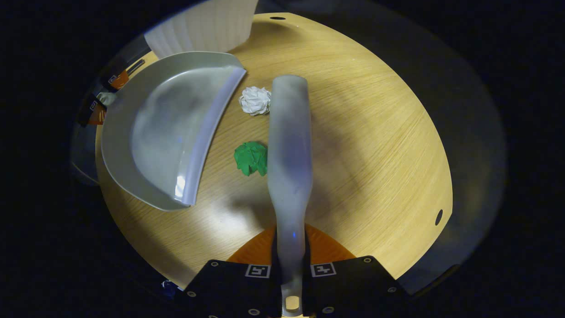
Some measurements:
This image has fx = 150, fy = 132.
Which of these two is further from the camera: point x=348, y=71, the white ball at x=255, y=100? Answer in a sentence. Of point x=348, y=71 and the white ball at x=255, y=100, the one farther from the camera is point x=348, y=71.
closest to cam between point x=352, y=219 and point x=382, y=103? Answer in a sentence. Of point x=352, y=219 and point x=382, y=103, the camera is closer to point x=352, y=219.
Please report how much more distance separates the camera from point x=373, y=88 than from point x=264, y=116. (Unit: millimeters) Answer in a sentence. Relative to the camera, point x=373, y=88 is deeper than point x=264, y=116 by 25 millimetres.
Any idea how far point x=264, y=116 is from the white ball at x=255, y=100 in millimeters? Answer in a sentence. The white ball at x=255, y=100 lies at a distance from point x=264, y=116 of about 25 millimetres.
